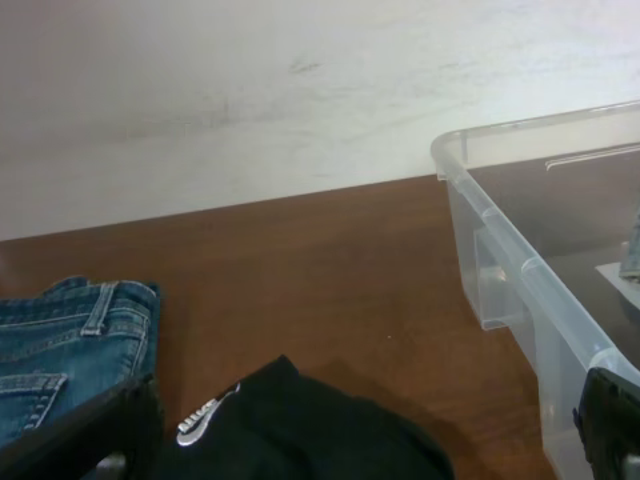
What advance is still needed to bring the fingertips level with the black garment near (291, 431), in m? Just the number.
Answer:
0.097
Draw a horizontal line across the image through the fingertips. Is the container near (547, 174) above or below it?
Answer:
above
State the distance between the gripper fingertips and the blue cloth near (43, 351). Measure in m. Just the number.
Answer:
0.351
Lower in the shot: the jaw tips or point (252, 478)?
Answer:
point (252, 478)
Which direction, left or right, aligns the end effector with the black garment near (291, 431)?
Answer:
left
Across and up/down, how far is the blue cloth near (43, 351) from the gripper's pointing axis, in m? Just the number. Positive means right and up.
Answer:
[-0.256, -0.150]
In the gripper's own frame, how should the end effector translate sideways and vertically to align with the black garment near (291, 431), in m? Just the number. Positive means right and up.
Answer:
[-0.046, -0.127]
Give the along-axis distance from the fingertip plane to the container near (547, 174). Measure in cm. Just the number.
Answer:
27.9
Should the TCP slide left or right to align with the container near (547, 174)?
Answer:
right
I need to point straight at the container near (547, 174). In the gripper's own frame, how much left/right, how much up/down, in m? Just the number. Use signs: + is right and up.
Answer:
[0.144, -0.036]
